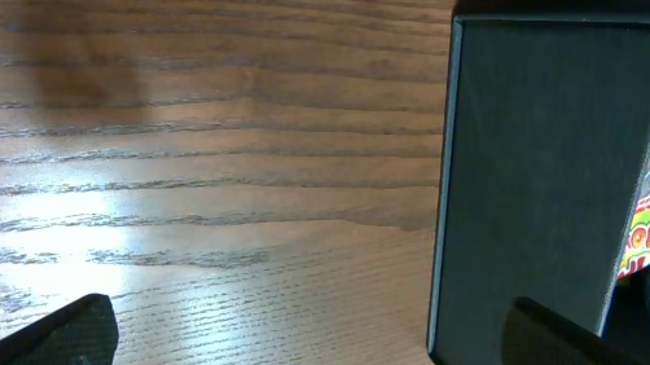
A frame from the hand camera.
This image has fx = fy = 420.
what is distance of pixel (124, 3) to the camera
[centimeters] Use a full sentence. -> Pixel (124, 3) is at a depth of 12.3 centimeters.
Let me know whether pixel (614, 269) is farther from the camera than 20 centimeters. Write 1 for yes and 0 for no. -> 0
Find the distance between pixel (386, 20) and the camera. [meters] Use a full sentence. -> Pixel (386, 20) is at a depth of 0.159 meters.
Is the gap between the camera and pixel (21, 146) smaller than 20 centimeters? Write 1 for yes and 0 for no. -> 1
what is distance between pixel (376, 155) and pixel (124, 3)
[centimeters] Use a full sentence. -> Pixel (376, 155) and pixel (124, 3) are 10.9 centimeters apart.
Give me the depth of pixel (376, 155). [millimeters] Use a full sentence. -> In camera coordinates, pixel (376, 155) has a depth of 180 millimeters.
